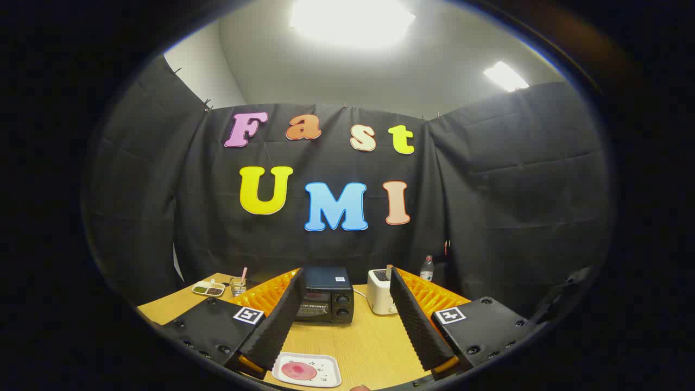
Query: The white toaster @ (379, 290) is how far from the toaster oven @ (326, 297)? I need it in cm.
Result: 18.8
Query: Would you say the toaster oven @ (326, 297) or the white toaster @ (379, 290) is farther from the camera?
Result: white toaster
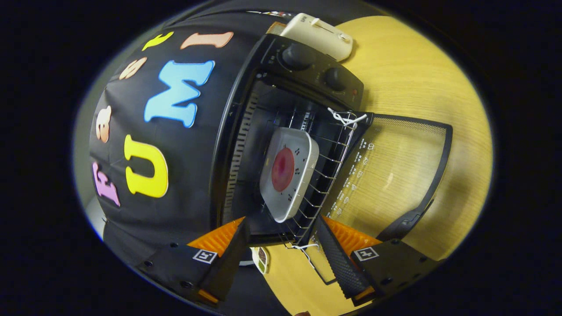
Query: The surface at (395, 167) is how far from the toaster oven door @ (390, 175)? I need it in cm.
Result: 1.2
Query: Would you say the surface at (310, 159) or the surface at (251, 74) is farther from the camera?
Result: surface at (310, 159)
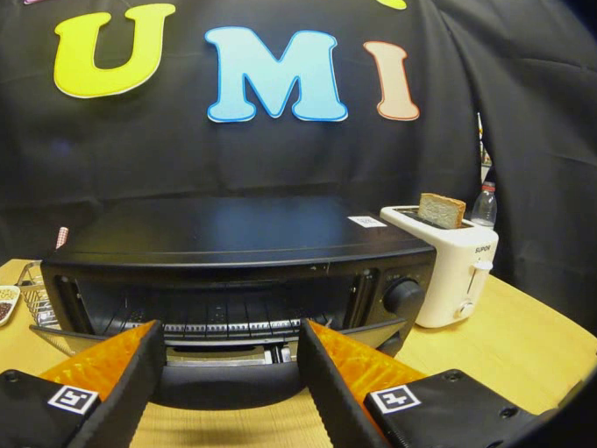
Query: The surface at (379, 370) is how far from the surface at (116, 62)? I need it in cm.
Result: 74.3
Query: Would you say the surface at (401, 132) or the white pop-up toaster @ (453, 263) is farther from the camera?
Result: surface at (401, 132)
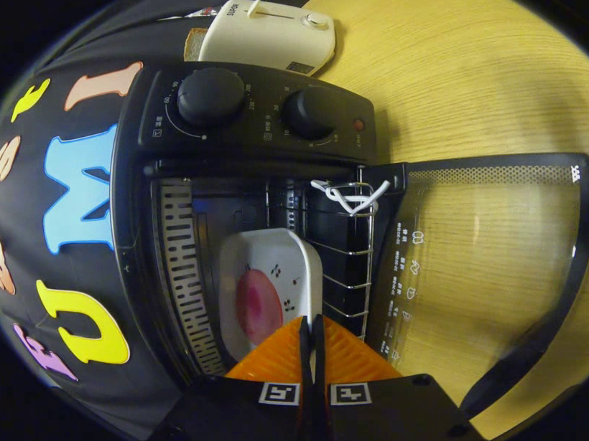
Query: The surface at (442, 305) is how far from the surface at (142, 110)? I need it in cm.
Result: 22.4
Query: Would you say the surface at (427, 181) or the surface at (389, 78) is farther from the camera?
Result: surface at (389, 78)
